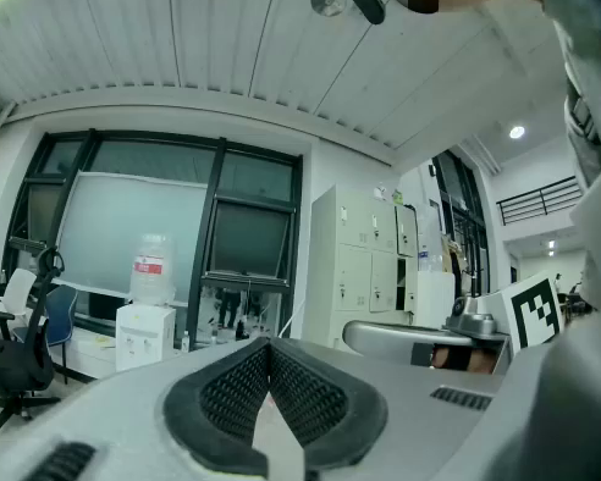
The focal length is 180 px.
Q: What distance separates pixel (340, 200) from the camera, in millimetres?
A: about 1344 millimetres
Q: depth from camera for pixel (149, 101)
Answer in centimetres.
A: about 122.8 centimetres
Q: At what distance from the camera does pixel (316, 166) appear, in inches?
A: about 73.9 inches
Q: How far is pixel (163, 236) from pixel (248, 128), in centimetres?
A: about 142.6 centimetres
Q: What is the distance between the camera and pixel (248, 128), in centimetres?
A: about 171.2 centimetres
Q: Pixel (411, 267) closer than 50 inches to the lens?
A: no
